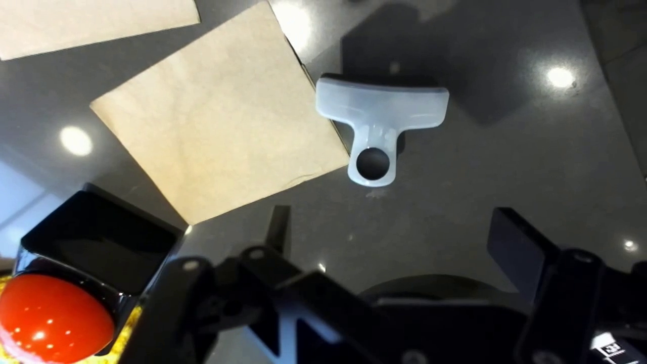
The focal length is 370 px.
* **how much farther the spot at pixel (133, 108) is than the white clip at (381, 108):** 1.9 inches
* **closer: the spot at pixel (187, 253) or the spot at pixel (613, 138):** the spot at pixel (613, 138)
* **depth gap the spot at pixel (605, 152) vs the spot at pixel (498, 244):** 4.6 inches
